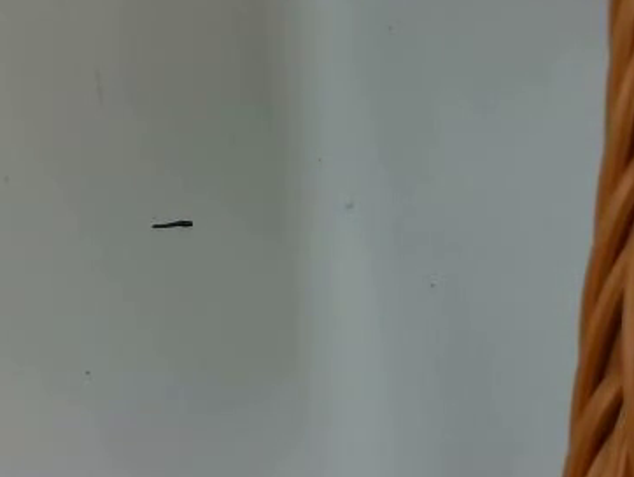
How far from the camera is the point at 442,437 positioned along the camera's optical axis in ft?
1.361

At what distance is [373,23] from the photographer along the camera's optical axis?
394 millimetres

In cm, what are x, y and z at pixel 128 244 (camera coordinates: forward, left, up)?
(35.4, 6.2, -0.2)

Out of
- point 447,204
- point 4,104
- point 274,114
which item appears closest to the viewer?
point 4,104

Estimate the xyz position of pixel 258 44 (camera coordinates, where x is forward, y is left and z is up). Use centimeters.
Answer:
(37.3, 2.0, 6.6)

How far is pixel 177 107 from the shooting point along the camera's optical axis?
1.182 ft

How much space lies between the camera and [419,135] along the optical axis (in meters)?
0.404

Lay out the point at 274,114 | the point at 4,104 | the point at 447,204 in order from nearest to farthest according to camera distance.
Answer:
the point at 4,104 → the point at 274,114 → the point at 447,204

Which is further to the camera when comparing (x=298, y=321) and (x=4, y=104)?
(x=298, y=321)

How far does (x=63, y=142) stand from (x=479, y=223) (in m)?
0.164

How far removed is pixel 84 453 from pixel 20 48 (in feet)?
0.433

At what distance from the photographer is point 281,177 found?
37.9cm

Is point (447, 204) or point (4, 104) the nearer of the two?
point (4, 104)

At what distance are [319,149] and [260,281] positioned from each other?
0.052m

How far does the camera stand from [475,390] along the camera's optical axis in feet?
1.380

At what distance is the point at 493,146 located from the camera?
0.420 metres

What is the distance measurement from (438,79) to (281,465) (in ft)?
0.504

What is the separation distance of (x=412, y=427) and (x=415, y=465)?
0.050 ft

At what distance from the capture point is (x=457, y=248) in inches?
16.31

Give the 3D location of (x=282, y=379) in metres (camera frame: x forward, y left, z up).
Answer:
(0.382, 0.012, -0.051)

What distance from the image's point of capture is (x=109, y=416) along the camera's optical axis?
1.159 feet

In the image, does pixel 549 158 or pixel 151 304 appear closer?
pixel 151 304

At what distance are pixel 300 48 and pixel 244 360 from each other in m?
0.111
